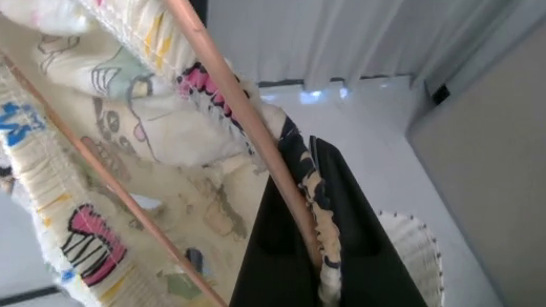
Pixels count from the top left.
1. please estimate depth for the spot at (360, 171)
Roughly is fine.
136 centimetres
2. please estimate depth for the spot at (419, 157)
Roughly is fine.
145 centimetres
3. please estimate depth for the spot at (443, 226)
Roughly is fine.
131 centimetres
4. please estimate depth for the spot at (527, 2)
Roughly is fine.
113 centimetres
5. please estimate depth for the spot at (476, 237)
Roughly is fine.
126 centimetres
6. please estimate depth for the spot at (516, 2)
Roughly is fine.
115 centimetres
